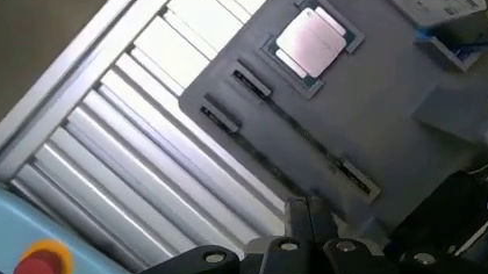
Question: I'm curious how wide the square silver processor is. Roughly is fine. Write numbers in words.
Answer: Two inches.

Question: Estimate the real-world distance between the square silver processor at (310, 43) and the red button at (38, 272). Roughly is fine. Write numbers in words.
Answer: Ten inches.

